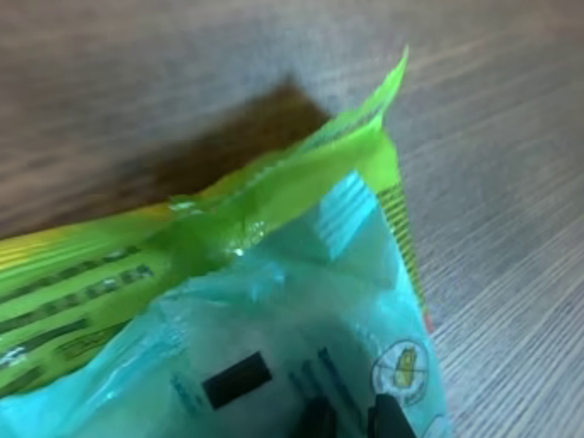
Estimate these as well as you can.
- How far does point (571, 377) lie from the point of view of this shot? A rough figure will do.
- about 259 mm
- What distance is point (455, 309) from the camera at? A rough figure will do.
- about 202 mm
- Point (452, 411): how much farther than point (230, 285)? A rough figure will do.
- about 81 mm
